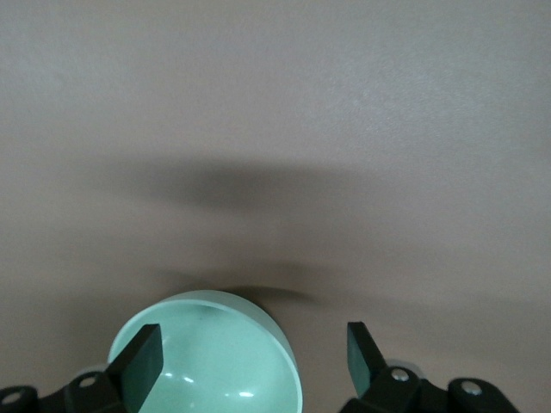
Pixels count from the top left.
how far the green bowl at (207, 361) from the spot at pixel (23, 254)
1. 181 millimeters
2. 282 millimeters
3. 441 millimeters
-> 1
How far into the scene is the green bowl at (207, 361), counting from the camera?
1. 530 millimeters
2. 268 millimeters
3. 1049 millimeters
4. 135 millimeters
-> 2
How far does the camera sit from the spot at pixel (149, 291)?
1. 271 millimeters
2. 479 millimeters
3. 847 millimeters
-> 1
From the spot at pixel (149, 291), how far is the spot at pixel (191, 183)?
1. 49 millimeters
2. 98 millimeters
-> 2
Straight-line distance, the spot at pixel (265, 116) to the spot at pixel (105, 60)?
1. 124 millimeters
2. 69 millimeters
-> 1
